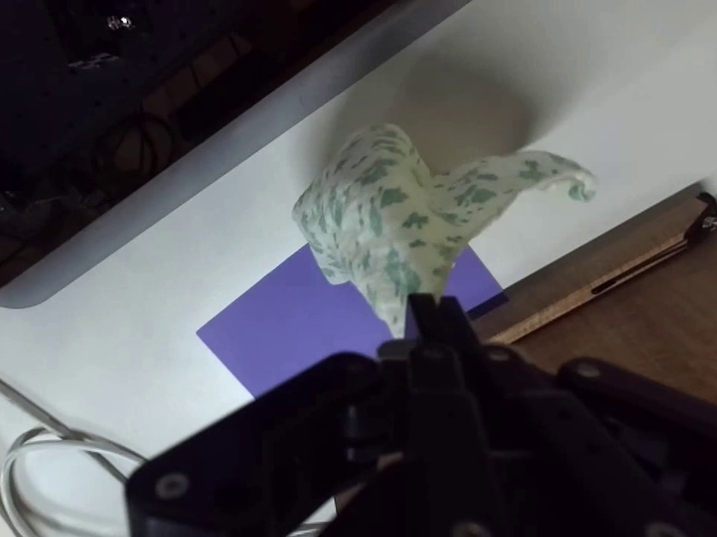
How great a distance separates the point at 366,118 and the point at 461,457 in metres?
0.426

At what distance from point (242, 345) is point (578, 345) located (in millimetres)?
306

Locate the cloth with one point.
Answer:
(401, 201)

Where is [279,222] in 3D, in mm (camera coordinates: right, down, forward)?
(-74, -43, 506)

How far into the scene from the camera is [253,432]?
97 millimetres

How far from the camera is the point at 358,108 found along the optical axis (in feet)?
1.572

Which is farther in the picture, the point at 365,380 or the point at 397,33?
the point at 397,33

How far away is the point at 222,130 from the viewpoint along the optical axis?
48.7cm

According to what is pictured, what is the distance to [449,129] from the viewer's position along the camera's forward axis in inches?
19.03

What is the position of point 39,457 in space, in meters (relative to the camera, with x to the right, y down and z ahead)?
(-0.343, 0.203, 0.574)

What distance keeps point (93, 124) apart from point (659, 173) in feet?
1.620

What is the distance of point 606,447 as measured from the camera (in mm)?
91

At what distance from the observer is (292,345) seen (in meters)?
0.538

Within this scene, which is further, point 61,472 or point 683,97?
point 61,472

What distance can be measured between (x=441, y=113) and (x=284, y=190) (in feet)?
0.506

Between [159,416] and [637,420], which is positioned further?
[159,416]

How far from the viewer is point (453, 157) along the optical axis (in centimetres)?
49.0

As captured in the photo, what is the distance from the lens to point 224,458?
90mm
